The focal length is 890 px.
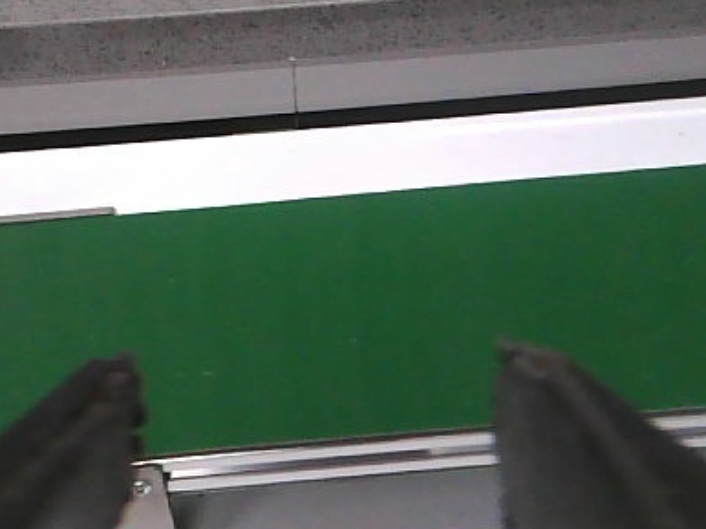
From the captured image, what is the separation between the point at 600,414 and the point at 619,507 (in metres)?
0.012

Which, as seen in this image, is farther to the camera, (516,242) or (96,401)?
(516,242)

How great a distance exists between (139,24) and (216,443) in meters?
0.316

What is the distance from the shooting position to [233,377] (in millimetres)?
367

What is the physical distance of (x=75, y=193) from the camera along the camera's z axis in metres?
0.575

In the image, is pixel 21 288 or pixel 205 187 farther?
pixel 205 187

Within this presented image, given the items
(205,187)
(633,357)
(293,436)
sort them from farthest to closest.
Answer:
1. (205,187)
2. (633,357)
3. (293,436)

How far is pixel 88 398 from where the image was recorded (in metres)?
0.103

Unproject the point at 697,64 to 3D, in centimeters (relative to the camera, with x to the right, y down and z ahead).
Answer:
(23.5, -13.7, 61.9)

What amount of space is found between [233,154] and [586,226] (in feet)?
0.867

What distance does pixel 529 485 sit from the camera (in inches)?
4.29

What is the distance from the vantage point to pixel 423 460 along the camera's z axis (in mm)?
351

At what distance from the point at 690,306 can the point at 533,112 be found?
0.271 metres

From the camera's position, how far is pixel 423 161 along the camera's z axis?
0.590 metres

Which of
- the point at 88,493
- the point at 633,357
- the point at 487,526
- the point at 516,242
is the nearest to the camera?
the point at 88,493

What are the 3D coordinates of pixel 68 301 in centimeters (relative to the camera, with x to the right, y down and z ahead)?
(-12.9, 1.7, 40.4)

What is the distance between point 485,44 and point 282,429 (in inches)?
13.43

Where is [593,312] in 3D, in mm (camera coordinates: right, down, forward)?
(102, 20, 390)

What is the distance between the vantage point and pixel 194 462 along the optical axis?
1.116 ft

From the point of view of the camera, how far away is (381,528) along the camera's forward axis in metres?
0.394

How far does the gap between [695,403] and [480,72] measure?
1.042 feet

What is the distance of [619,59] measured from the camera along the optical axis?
0.610 meters

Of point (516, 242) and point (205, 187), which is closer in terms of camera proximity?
point (516, 242)
